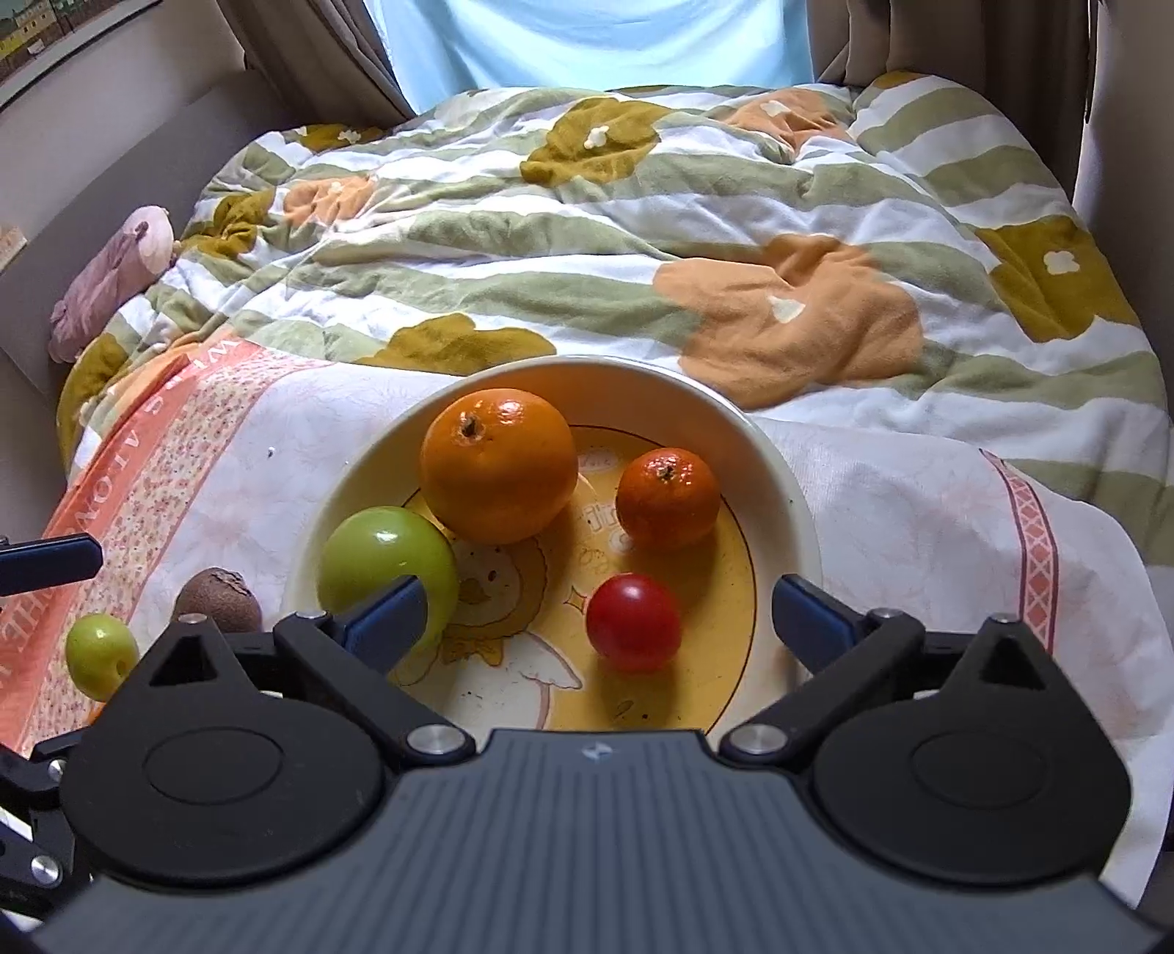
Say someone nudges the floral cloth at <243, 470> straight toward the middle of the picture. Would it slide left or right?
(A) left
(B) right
B
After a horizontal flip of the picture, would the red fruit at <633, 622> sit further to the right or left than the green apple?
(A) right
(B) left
B
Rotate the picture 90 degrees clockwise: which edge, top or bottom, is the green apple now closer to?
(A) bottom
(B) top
B
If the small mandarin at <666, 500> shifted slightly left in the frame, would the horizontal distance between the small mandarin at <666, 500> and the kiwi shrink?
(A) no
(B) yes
B
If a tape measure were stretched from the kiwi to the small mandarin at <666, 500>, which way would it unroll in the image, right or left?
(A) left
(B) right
B
